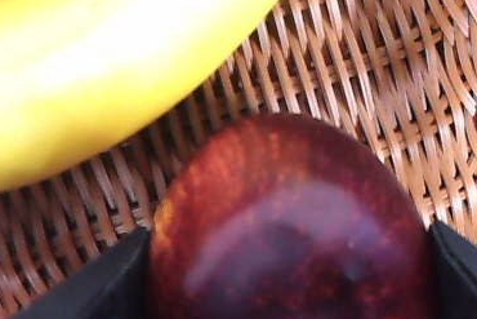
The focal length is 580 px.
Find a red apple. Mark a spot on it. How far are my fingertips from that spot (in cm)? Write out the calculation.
Where the fingertips would meet: at (296, 241), depth ≈ 12.3 cm
Red apple: at (289, 280), depth ≈ 9.7 cm
Forward = object depth - fingertip depth = 9.7 - 12.3 = -2.6 cm
Right of the fingertips ≈ -0.1 cm
Down from the fingertips ≈ 0.0 cm
Distance = √(forward² + right² + down²) = √((-2.6)² + (-0.1)² + 0.0²) = 2.6 cm
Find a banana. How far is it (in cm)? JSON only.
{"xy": [45, 67], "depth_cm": 10.6}
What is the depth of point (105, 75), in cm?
11.1
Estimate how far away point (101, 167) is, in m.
0.152
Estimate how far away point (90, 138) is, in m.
0.116
